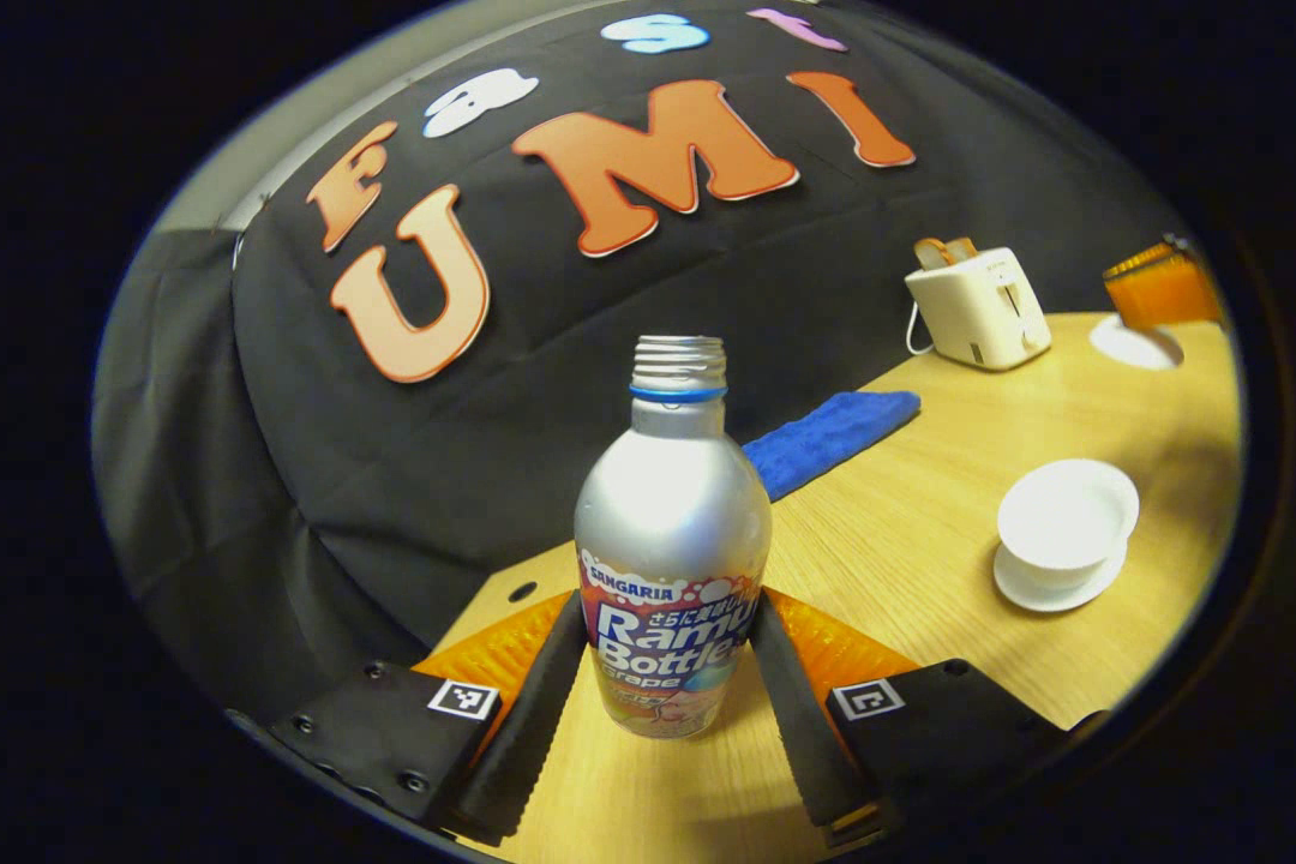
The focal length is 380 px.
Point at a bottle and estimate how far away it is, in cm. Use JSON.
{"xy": [672, 540], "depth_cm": 9.2}
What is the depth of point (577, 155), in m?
0.368
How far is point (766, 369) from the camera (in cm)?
50.2
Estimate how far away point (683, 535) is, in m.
0.092
